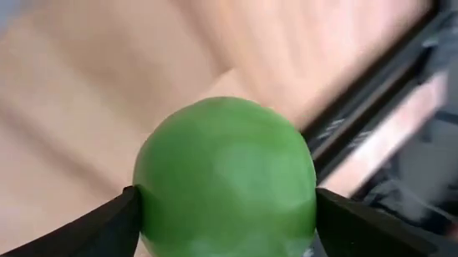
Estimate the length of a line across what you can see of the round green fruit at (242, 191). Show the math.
Actual size ≈ 6.4 cm
Edge pixels: (143, 208), (315, 179)
Size in the image = √((315 − 143)² + (208 − 179)²) = 174 px
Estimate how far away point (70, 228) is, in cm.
7.0
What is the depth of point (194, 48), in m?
0.204
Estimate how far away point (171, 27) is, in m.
0.189
